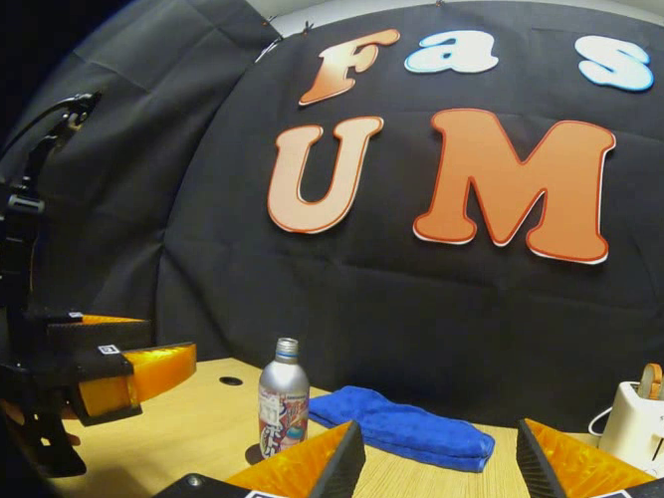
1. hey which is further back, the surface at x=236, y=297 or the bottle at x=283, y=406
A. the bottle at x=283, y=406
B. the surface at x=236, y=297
B
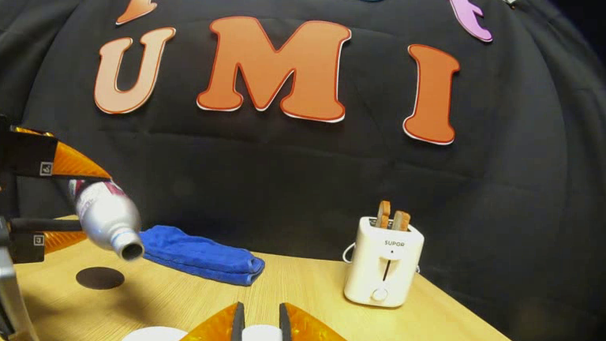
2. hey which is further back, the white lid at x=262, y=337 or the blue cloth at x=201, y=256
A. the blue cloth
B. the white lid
A
